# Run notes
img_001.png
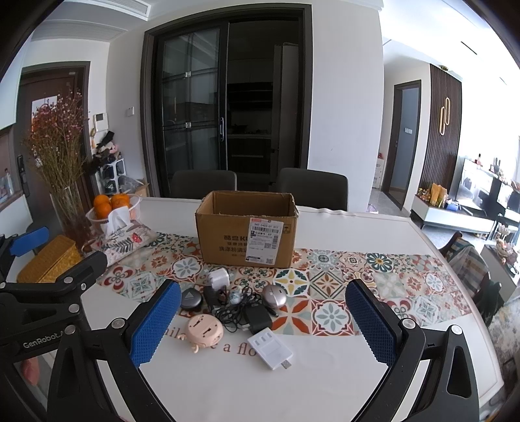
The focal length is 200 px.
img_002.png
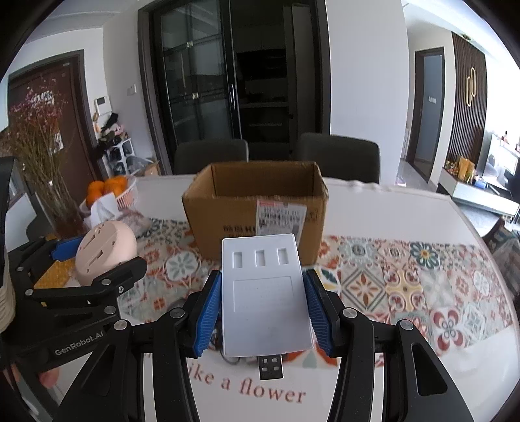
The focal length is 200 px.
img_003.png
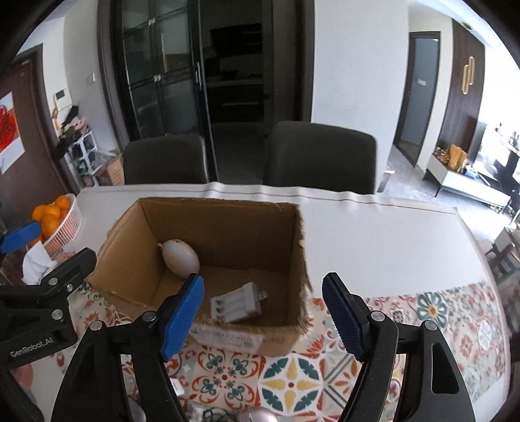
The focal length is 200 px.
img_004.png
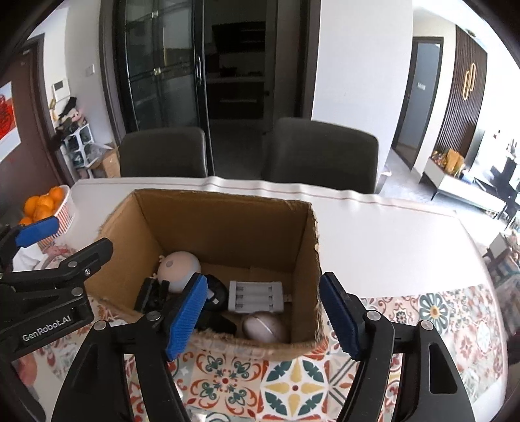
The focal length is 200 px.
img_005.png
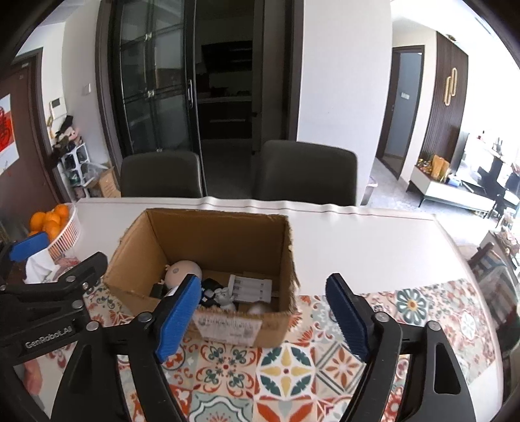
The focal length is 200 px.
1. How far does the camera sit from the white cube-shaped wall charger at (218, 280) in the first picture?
42.3 cm
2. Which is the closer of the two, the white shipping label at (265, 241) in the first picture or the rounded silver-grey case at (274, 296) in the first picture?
the rounded silver-grey case
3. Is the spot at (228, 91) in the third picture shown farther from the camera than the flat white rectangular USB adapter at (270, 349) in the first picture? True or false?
true
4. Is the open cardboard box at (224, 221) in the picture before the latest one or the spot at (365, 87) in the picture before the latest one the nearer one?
the open cardboard box at (224, 221) in the picture before the latest one
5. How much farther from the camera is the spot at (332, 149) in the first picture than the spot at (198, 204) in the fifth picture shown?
90.4 cm
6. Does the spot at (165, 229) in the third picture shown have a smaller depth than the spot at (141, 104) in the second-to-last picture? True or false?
true
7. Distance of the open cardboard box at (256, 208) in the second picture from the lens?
30.5 cm
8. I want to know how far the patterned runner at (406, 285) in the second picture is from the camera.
30.7 cm
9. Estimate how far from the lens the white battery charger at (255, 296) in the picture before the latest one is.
26.4 cm
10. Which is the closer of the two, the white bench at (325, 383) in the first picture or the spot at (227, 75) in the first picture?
the white bench at (325, 383) in the first picture
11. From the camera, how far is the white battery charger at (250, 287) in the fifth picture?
33.1 cm
